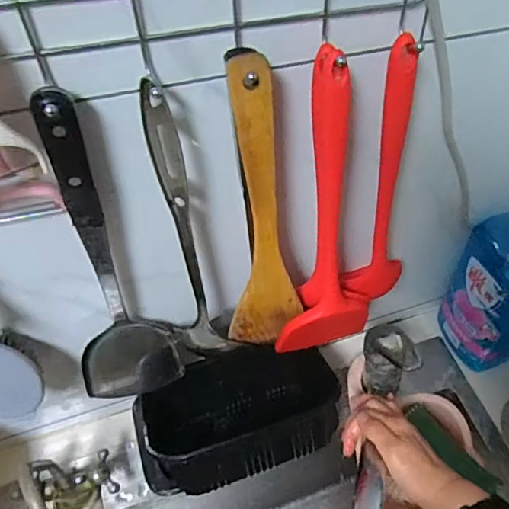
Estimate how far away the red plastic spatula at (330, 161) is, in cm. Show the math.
Edge pixels: (338, 48), (297, 351)
Real size ≈ 26.0 cm
Size in the image = √((338 − 297)² + (351 − 48)²) = 306 px
Focal length ≈ 530 px
Depth = focal length × real size / size in the image = 530 × 26.0 / 306 = 45.0 cm
